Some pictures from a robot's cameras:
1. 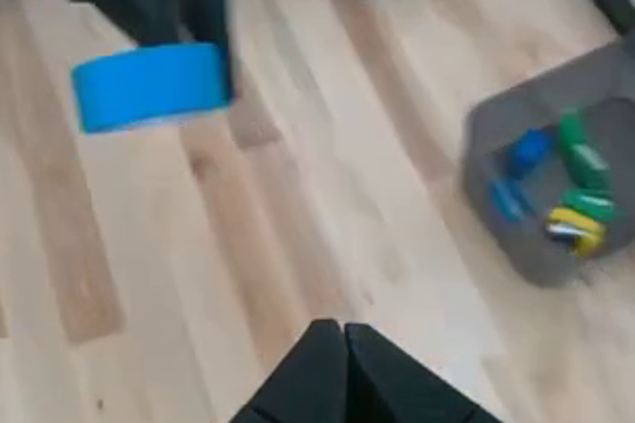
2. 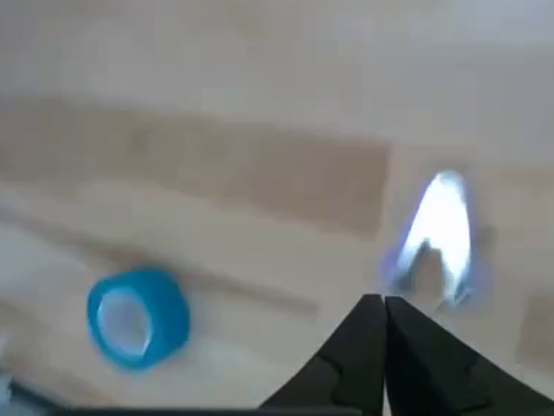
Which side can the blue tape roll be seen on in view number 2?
left
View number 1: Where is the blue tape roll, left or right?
left
